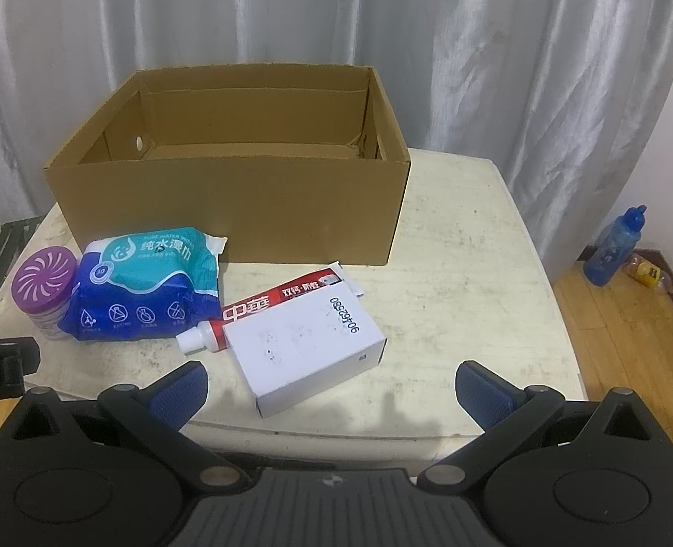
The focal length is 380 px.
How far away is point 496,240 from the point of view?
357 mm

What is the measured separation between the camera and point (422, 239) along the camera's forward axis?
0.351 meters

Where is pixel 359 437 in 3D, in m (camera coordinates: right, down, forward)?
(0.015, 0.107, 0.236)

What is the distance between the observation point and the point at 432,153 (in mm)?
455

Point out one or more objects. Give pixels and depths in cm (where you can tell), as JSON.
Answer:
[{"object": "blue bottle", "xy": [615, 251], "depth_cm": 103.2}, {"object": "white carton", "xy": [308, 349], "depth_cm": 24.3}, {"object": "red toothpaste tube", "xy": [268, 298]}, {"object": "purple-lidded round tin", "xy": [45, 291], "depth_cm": 23.0}]

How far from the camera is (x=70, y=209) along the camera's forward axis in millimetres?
268

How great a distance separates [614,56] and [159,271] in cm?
76.4

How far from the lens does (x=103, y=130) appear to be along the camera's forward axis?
1.079 feet

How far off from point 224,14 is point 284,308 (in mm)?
477

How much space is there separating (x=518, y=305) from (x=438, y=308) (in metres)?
0.075

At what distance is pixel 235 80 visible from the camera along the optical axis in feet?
1.417

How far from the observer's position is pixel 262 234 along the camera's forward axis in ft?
1.003

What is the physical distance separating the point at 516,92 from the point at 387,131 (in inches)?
16.71

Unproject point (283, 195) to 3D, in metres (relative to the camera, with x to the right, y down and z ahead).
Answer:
(-0.040, -0.058, 0.282)

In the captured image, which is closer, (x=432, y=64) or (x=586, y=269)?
(x=432, y=64)

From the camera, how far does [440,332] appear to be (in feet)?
0.940

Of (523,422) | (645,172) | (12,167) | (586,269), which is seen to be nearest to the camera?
(523,422)

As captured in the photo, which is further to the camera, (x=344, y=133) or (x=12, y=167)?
(x=12, y=167)
